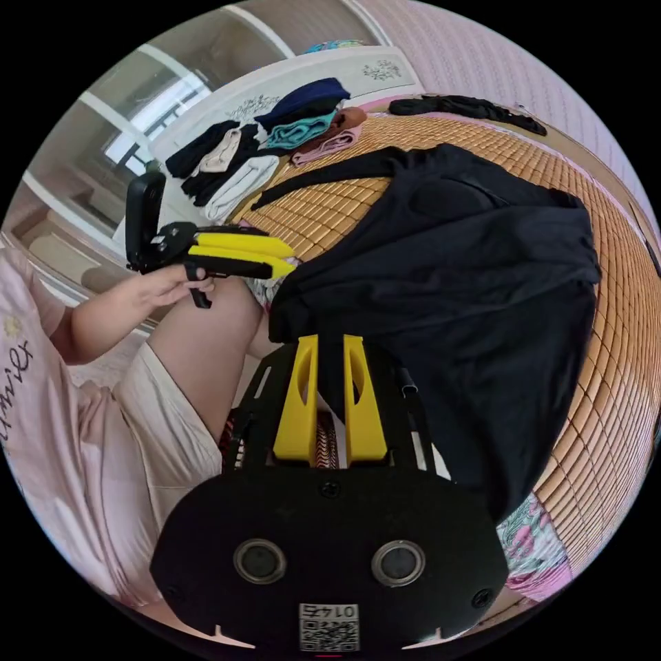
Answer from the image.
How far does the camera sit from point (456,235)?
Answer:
Maybe 23.3 centimeters.
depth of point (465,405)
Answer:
19.1 centimeters or so.
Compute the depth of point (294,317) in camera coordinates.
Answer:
Point (294,317) sits about 32.7 centimeters away.
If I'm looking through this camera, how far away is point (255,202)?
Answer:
Roughly 59.2 centimeters.
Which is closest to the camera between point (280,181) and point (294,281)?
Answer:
Going with point (294,281).
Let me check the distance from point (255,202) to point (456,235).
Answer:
approx 67.9 centimeters
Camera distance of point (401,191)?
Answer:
Maybe 29.2 centimeters.
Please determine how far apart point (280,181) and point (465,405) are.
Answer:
Around 85.4 centimeters, point to point.
